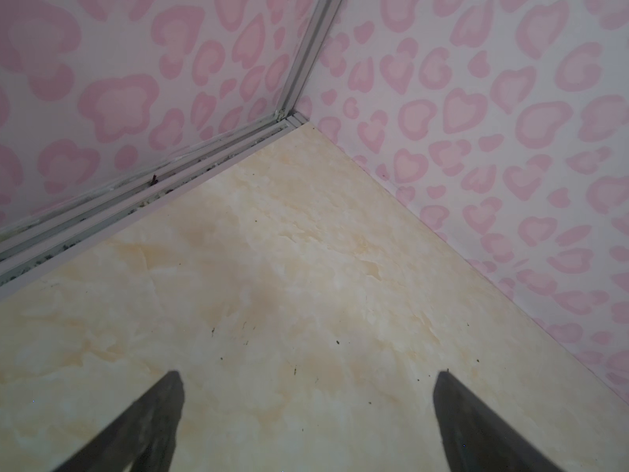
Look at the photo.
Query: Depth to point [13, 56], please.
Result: 18.8 cm
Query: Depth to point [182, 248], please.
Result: 29.2 cm
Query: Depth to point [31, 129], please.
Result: 22.7 cm
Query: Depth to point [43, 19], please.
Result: 18.9 cm
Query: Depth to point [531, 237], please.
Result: 54.6 cm
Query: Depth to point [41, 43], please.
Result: 19.7 cm
